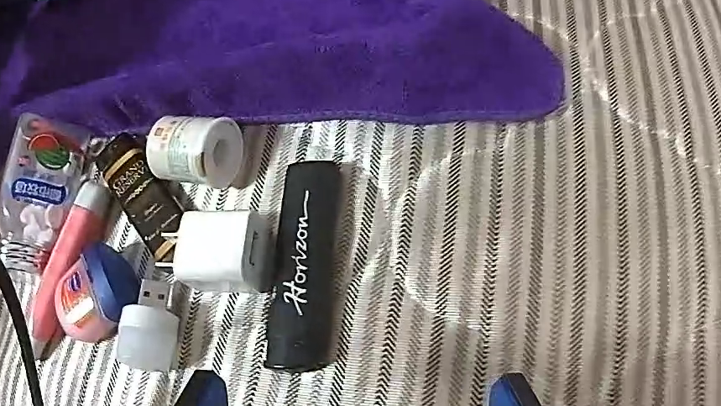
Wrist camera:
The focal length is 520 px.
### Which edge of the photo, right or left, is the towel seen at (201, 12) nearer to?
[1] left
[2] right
1

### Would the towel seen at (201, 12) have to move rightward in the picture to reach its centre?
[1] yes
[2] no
1

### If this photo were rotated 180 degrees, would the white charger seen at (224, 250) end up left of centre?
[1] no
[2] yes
1

